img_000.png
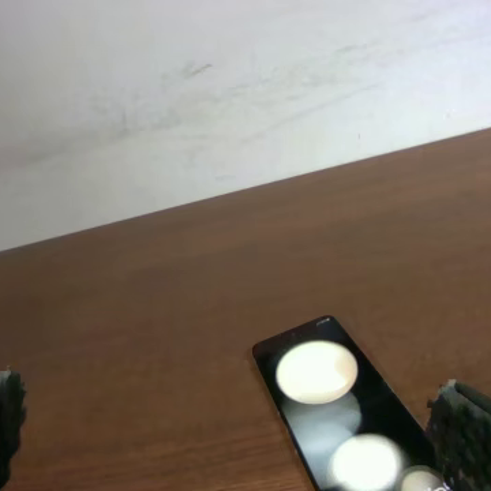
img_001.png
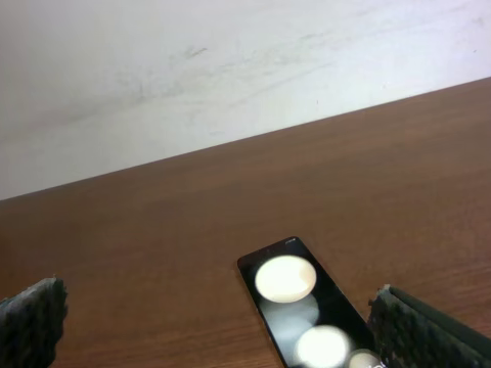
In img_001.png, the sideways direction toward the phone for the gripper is right.
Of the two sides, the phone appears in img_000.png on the right.
